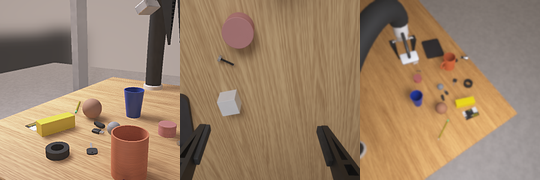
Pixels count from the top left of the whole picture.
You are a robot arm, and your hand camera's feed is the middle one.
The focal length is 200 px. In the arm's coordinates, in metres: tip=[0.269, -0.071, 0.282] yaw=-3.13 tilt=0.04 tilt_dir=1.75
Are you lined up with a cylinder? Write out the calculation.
Cylinder: pixel (238, 30)
Where the gripper would land: (264, 17)
Error right in the picture ≈ -0.038 m
Error up in the picture ≈ -0.011 m
Picture right, in the arm's axes = (cos(yaw), sin(yaw)) = (cos(-3.13), sin(-3.13)) = (-1.000, -0.012)
Picture up, in the arm's axes = (-sin(yaw), cos(yaw)) = (0.012, -1.000)
Move = error right × picture right + error up × picture up = -0.038 × (-1.000, -0.012) + (-0.011) × (0.012, -1.000) = (0.038, 0.011) m
Target = tip + move = (0.269, -0.071) + (0.038, 0.011) = (0.307, -0.060) m
Length of the move = √(0.038² + 0.011²) = 0.040 m
Lined up (within 0.02 m)? 0.040 ≥ 0.02, so no
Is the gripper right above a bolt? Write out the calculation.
Bolt: pixel (224, 60)
Where the gripper would land: (264, 17)
Error right in the picture ≈ -0.068 m
Error up in the picture ≈ -0.072 m
Picture right, in the arm's axes = (cos(yaw), sin(yaw)) = (cos(-3.13), sin(-3.13)) = (-1.000, -0.012)
Picture up, in the arm's axes = (-sin(yaw), cos(yaw)) = (0.012, -1.000)
Move = error right × picture right + error up × picture up = -0.068 × (-1.000, -0.012) + (-0.072) × (0.012, -1.000) = (0.067, 0.073) m
Target = tip + move = (0.269, -0.071) + (0.067, 0.073) = (0.336, 0.002) m
Length of the move = √(0.067² + 0.073²) = 0.099 m
Lined up (within 0.02 m)? 0.099 ≥ 0.02, so no
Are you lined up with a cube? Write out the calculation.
Cube: pixel (229, 103)
Where the gripper would land: (264, 17)
Error right in the picture ≈ -0.063 m
Error up in the picture ≈ -0.144 m
Picture right, in the arm's axes = (cos(yaw), sin(yaw)) = (cos(-3.13), sin(-3.13)) = (-1.000, -0.012)
Picture up, in the arm's axes = (-sin(yaw), cos(yaw)) = (0.012, -1.000)
Move = error right × picture right + error up × picture up = -0.063 × (-1.000, -0.012) + (-0.144) × (0.012, -1.000) = (0.061, 0.145) m
Target = tip + move = (0.269, -0.071) + (0.061, 0.145) = (0.330, 0.074) m
Length of the move = √(0.061² + 0.145²) = 0.157 m
Lined up (within 0.02 m)? 0.157 ≥ 0.02, so no
